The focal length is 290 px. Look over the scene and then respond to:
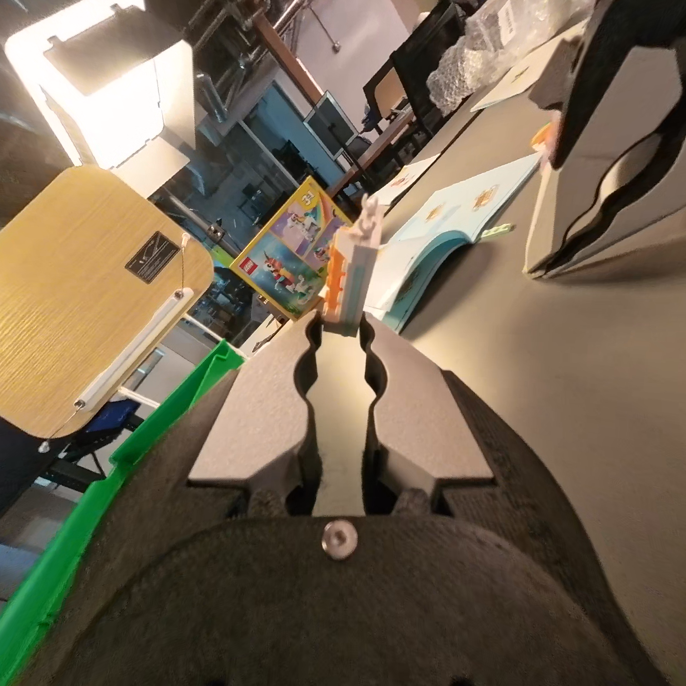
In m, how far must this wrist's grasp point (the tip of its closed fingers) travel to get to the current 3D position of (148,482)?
0.11

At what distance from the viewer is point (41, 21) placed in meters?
0.36

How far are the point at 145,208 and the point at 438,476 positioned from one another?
1.691 ft

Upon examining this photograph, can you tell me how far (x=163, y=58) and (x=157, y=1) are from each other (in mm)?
4608

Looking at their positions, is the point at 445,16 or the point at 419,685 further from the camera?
the point at 445,16

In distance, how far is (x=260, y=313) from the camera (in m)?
2.56

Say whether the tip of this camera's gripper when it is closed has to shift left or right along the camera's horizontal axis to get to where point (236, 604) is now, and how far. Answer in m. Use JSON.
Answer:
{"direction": "left", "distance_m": 0.016}

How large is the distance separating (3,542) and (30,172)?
3766 millimetres

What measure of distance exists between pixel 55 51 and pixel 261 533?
0.62m

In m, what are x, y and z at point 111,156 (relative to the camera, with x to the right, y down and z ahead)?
(-0.458, -0.369, 0.569)

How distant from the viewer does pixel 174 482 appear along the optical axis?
63mm

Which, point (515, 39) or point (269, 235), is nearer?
point (269, 235)

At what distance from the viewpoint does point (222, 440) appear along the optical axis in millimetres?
72

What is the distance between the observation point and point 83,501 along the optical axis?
28.7 centimetres

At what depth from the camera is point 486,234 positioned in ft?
0.85

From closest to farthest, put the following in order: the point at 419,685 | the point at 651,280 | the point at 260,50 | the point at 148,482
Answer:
the point at 419,685, the point at 148,482, the point at 651,280, the point at 260,50

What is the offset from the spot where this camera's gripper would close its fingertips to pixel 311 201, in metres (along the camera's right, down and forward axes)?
(-0.051, -0.209, 0.304)

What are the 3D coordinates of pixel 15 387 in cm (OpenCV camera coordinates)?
(-43.5, 5.8, 38.2)

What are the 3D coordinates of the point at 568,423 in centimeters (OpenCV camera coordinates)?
(9.9, 3.5, 12.6)

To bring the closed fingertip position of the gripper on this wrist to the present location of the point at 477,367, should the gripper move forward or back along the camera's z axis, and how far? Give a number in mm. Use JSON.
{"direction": "forward", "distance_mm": 27}

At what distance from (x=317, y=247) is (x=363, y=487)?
390 millimetres

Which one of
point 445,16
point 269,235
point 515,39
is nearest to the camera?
point 269,235

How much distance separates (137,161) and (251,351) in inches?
18.86

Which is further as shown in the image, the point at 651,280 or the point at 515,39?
the point at 515,39

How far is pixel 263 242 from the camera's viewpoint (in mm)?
448

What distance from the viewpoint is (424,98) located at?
1831mm

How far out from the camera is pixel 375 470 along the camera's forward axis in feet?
0.26
